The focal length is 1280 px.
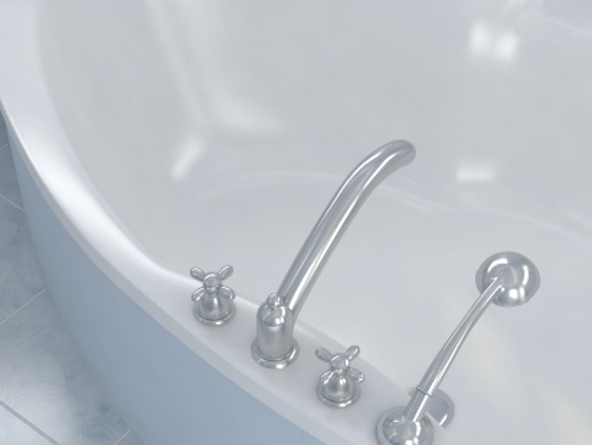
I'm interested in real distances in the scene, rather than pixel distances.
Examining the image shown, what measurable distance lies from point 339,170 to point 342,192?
89 centimetres

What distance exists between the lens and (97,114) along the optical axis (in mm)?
2318

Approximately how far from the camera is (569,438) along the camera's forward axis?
209cm

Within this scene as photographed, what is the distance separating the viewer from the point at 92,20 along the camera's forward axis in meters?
2.34

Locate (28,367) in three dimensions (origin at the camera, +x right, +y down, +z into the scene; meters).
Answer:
(-0.46, 0.25, 2.22)

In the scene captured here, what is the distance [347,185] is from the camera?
1.63 m

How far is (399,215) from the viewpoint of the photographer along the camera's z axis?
8.04 ft

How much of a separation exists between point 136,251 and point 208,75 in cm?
74

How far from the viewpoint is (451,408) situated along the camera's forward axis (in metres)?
2.13

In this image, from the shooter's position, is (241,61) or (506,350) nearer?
(506,350)

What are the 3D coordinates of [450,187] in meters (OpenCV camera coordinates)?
(0.30, -0.07, 2.46)

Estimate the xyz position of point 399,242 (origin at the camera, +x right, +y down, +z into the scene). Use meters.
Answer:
(0.20, 0.04, 2.40)

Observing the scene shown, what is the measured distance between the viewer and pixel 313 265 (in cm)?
162

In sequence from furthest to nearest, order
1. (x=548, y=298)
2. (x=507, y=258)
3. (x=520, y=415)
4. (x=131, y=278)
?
(x=548, y=298) > (x=520, y=415) > (x=131, y=278) > (x=507, y=258)

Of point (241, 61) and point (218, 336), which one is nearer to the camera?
point (218, 336)

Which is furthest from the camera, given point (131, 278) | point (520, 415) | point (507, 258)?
point (520, 415)

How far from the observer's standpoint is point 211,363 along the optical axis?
171cm

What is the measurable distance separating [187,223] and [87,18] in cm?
41

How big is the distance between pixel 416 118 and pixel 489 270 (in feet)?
2.89

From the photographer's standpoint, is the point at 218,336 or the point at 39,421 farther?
the point at 39,421

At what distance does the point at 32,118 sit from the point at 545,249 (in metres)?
0.98

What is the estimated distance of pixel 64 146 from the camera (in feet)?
6.39

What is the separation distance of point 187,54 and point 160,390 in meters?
0.77
